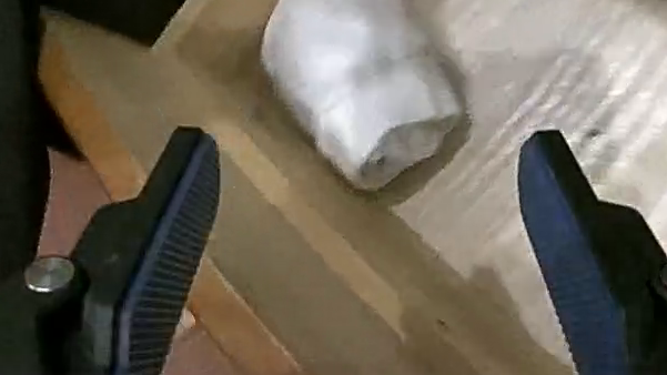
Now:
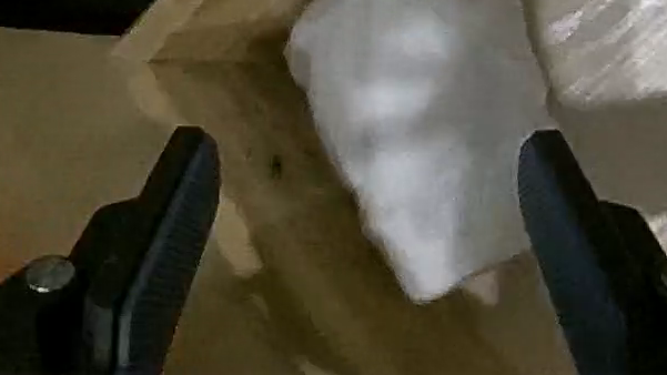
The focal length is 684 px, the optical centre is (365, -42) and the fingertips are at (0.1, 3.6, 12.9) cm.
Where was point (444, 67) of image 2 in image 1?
[365, 40]
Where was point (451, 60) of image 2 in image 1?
[369, 35]
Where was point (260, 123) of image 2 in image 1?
[251, 95]
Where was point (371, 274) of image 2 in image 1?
[328, 179]
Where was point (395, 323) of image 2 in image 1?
[353, 209]
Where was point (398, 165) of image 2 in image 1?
[341, 107]
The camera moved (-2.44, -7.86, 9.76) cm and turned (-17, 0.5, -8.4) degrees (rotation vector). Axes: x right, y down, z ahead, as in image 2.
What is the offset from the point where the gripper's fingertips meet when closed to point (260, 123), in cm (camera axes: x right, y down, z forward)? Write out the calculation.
Match in image 1: (251, 95)
Lens distortion: small
Without the rotation = (251, 95) rotated by (17, -0.5, 8.4) degrees = (242, -128)
Parallax in y = -128 - 123 = -251 px
Pixels from centre = -128 - (-42) = -86 px
Depth = (focal length · move down - pixels from centre · move ahead) / parallax = (684 · (-7.86) - (-86) · 9.76) / (-251) = (-5376.24 - (-839.36)) / (-251) = -4536.88 / (-251) = 18.1 cm
Right of the camera ≈ -2.9 cm
Down from the camera ≈ 4.5 cm
Offset = (right, down, depth) - fingertips = (-2.9, 4.5, 18.1) - (0.1, 3.6, 12.9) = (-3.0, 0.9, 5.2) cm
If I closed now, would that point be between the fingertips? no
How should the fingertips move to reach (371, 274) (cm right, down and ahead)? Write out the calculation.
Match in image 1: (328, 179)
Lens distortion: large, but it mostly cancels out here
Without the rotation = (328, 179) rotated by (17, -0.5, 8.4) degrees = (308, -38)
Parallax in y = -38 - 274 = -312 px
Pixels from centre = -38 - (-42) = 4 px
Depth = (focal length · move down - pixels from centre · move ahead) / parallax = (684 · (-7.86) - 4 · 9.76) / (-312) = (-5376.24 - 39.04) / (-312) = -5415.28 / (-312) = 17.4 cm
Right of the camera ≈ 0.2 cm
Down from the camera ≈ 8.7 cm
Offset = (right, down, depth) - fingertips = (0.2, 8.7, 17.4) - (0.1, 3.6, 12.9) = (0.1, 5.1, 4.5) cm
If I closed now, would that point be between the fingertips? no
